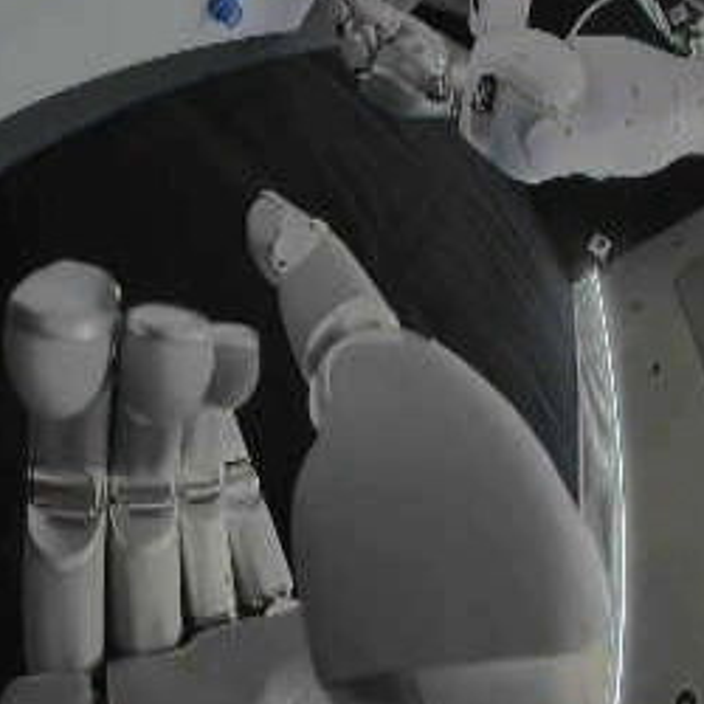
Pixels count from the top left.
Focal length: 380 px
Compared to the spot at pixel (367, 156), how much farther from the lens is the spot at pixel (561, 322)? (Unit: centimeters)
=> 106.1 centimetres
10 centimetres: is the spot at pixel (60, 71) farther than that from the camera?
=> yes
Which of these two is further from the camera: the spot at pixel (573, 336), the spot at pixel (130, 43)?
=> the spot at pixel (573, 336)
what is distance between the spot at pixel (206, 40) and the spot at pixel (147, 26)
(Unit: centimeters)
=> 7.6 centimetres
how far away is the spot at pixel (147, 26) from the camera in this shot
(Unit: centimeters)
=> 19.0 centimetres
